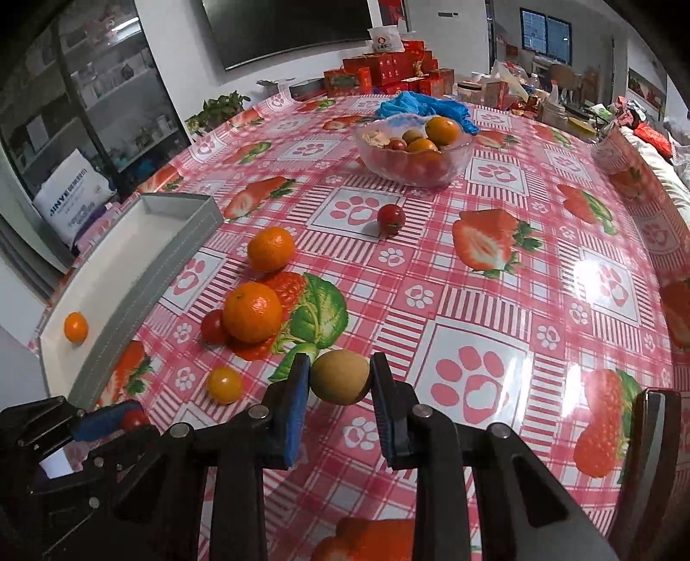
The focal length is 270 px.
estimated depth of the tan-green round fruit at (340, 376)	10.7 cm
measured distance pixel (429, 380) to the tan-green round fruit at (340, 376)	6.2 cm
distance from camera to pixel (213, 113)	129.5 cm
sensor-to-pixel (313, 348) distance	16.4 cm
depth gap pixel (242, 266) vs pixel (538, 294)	6.9 cm
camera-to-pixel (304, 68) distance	165.0 cm
